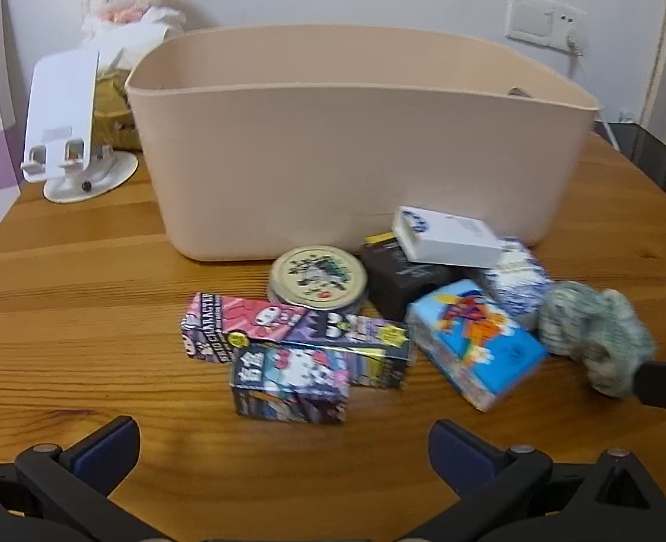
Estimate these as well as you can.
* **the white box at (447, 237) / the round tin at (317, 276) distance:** 74 millimeters
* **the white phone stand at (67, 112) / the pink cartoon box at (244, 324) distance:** 256 millimeters
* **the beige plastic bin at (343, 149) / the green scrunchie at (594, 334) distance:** 157 millimeters
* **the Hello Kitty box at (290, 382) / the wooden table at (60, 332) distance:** 150 millimeters
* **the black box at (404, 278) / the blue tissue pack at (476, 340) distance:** 49 millimeters
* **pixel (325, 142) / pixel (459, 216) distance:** 98 millimeters
